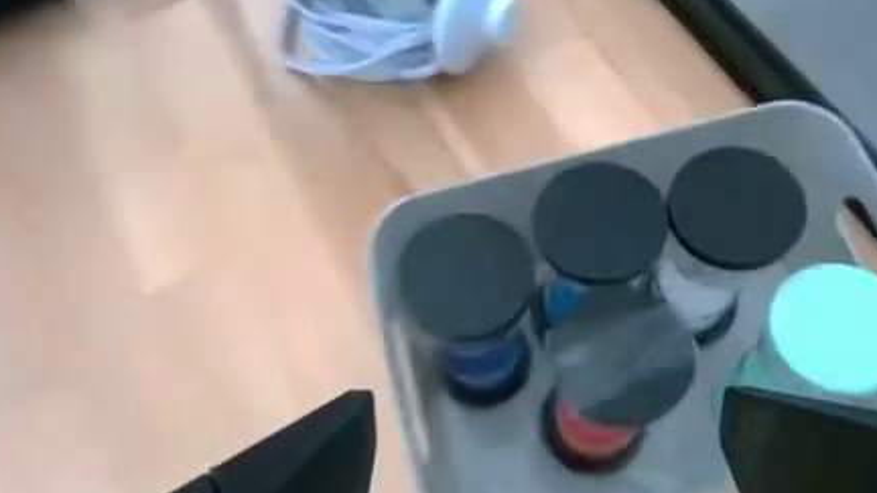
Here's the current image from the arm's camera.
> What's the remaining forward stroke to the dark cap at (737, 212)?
Roughly 124 mm.
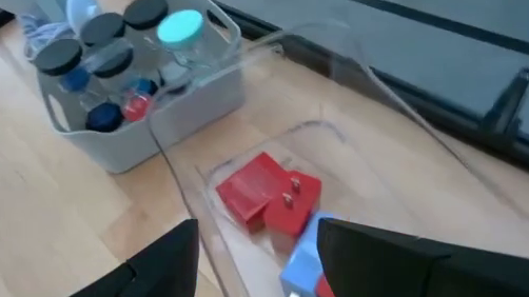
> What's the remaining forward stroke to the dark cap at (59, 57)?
Roughly 242 mm.
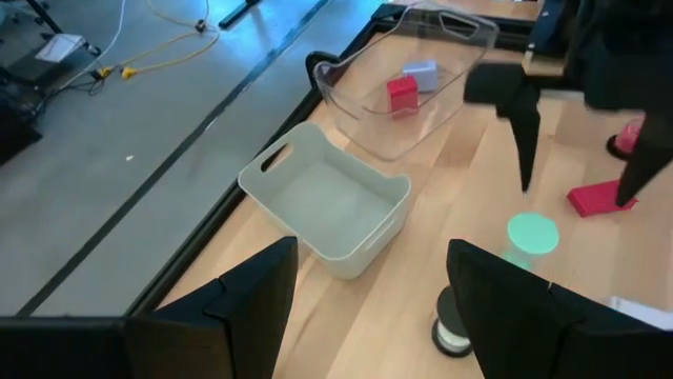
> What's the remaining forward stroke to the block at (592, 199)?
Roughly 291 mm.
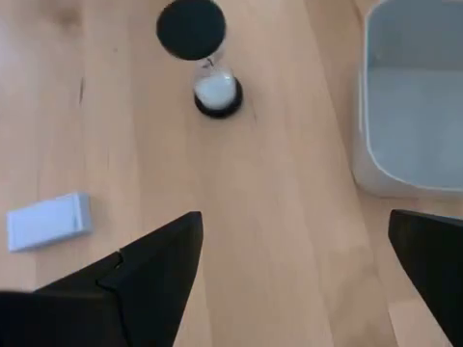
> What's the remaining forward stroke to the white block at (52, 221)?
Roughly 133 mm.
